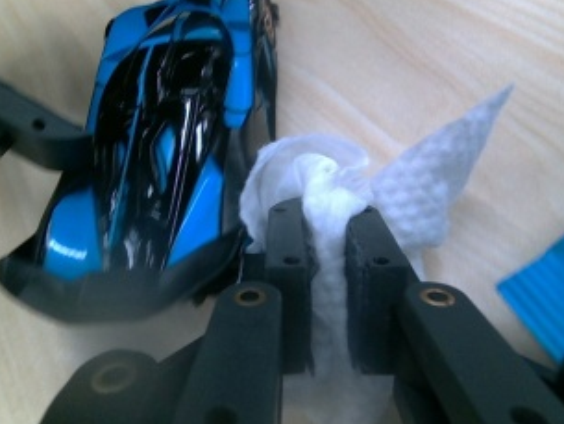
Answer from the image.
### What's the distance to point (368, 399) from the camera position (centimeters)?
Around 7.8 cm.

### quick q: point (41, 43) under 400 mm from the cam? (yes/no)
Yes.

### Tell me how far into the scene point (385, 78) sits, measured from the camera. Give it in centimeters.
Around 14.6 cm.

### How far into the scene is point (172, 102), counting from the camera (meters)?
Around 0.117 m.

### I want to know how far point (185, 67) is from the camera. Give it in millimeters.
Around 124 mm.

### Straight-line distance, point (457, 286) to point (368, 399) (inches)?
Around 1.8 in.

